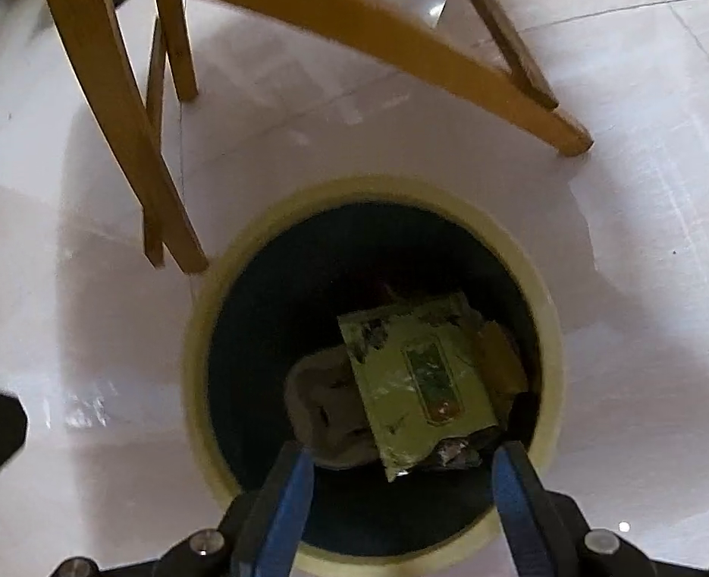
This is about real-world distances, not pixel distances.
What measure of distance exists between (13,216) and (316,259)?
1.03 meters

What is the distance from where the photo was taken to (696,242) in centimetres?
39.2

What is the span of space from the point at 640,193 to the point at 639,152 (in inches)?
2.03

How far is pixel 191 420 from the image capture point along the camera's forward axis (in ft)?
0.92

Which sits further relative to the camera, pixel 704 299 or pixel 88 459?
pixel 88 459

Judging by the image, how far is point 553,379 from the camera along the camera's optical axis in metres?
0.21

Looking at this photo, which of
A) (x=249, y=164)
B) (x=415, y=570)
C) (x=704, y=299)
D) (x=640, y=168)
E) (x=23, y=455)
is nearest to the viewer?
(x=415, y=570)

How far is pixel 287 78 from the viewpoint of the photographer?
631 millimetres

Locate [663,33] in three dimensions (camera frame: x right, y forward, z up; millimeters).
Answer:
(386, 439, 348)

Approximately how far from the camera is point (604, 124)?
0.45 metres

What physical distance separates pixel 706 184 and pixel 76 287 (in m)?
0.97

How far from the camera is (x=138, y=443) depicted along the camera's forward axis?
625mm

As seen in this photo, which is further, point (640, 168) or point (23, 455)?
point (23, 455)

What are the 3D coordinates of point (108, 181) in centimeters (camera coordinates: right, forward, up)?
(-45.6, 75.8, 20.5)

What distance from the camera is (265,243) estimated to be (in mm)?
292

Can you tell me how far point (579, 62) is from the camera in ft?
1.56

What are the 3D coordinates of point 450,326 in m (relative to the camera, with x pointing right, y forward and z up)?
(0.080, 0.378, -0.031)

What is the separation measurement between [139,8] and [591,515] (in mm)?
1278

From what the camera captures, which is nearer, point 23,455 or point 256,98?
point 256,98

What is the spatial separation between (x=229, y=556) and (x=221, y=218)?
1.927 ft

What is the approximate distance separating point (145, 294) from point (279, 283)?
0.42 meters

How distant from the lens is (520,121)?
38.3 centimetres

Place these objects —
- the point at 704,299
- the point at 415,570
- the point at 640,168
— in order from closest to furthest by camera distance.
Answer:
the point at 415,570
the point at 704,299
the point at 640,168
